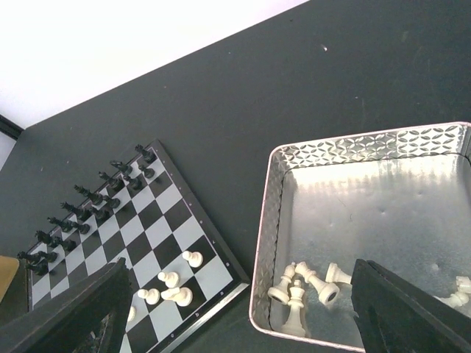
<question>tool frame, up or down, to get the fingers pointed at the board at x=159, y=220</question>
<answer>down</answer>
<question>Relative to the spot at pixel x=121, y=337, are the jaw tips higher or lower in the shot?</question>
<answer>higher</answer>
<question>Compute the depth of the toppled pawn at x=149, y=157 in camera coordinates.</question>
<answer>42.6 cm</answer>
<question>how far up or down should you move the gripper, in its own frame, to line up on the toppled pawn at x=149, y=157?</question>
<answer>8.9 cm down</answer>
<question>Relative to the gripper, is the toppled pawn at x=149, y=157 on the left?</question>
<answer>yes</answer>
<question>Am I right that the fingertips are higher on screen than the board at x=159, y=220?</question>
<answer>no</answer>
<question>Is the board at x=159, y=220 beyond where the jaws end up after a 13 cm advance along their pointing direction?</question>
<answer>yes</answer>
